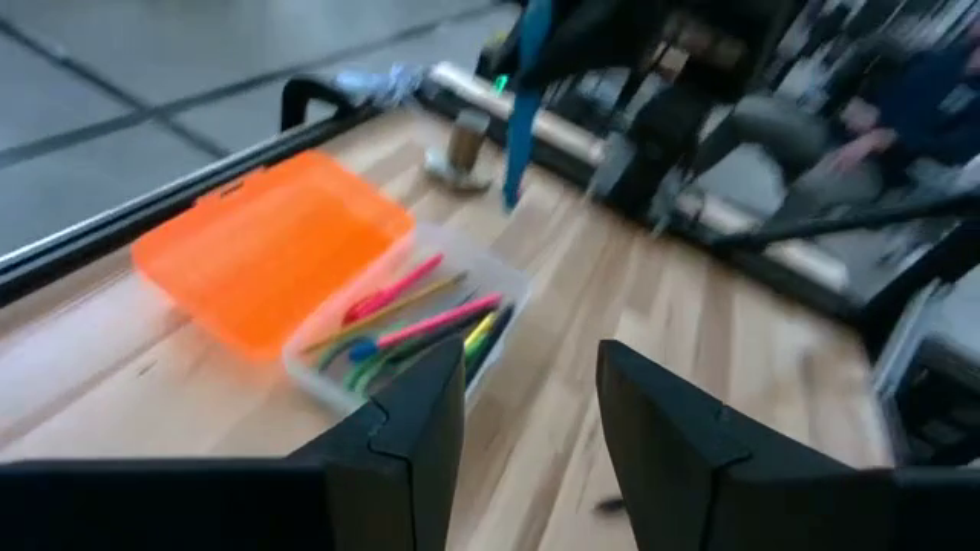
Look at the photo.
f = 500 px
If one person said the blue pen at column 536, row 23 is left of the orange lid at column 277, row 238 and another said the orange lid at column 277, row 238 is left of the blue pen at column 536, row 23, which claim would be right, the second claim or the first claim?
=> The second claim
If the blue pen at column 536, row 23 were stacked directly on top of the pink pen at column 375, row 300, which way would the blue pen at column 536, row 23 have to shift sideways in the image: right or left?
=> Left
With pixel rows counted downward from the top edge, which has the larger row number, the pink pen at column 375, row 300 or the blue pen at column 536, row 23?
=> The pink pen
A rope from the camera is just long enough to reach the pink pen at column 375, row 300. Would it reach the blue pen at column 536, row 23 too?
=> Yes
If you swept your eyes down from the top edge of the picture, which of the blue pen at column 536, row 23 or the pink pen at column 375, row 300 would you come to first?
=> The blue pen
